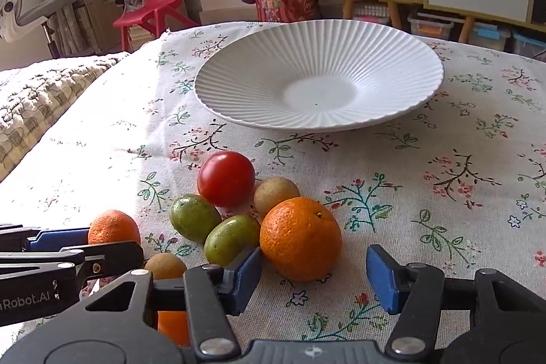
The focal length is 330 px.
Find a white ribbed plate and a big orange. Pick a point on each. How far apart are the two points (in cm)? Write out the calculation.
White ribbed plate: pixel (318, 75), depth ≈ 31.1 cm
Big orange: pixel (301, 234), depth ≈ 15.0 cm
Offset across the image ≈ 12.7 cm
Depth offset = 31.1 - 15.0 = 16.1 cm
Straight-line distance = √(offset across the image² + depth offset²) = √(12.7² + 16.1²) = 20.5 cm
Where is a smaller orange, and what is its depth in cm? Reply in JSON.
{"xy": [112, 225], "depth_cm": 16.6}
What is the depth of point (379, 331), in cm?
13.7
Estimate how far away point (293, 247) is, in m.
0.150
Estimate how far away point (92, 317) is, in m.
0.056
